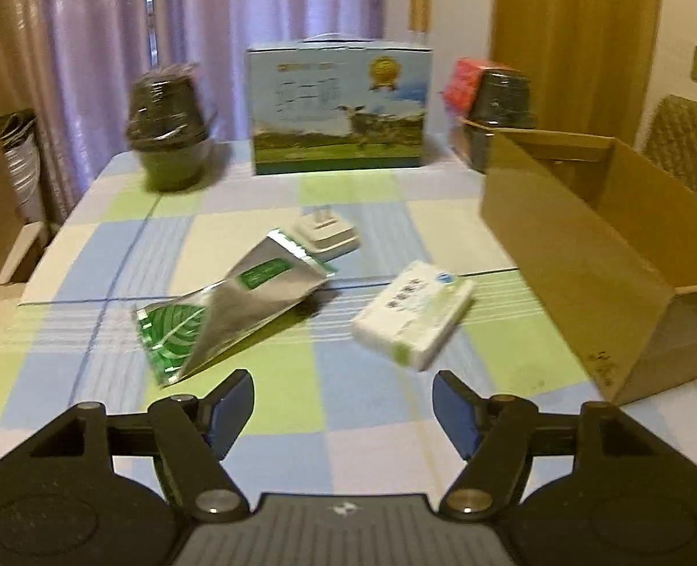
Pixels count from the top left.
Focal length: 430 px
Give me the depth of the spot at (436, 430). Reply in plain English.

30.5 cm.

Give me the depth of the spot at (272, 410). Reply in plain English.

31.7 cm.

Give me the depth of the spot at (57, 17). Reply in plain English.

104.4 cm.

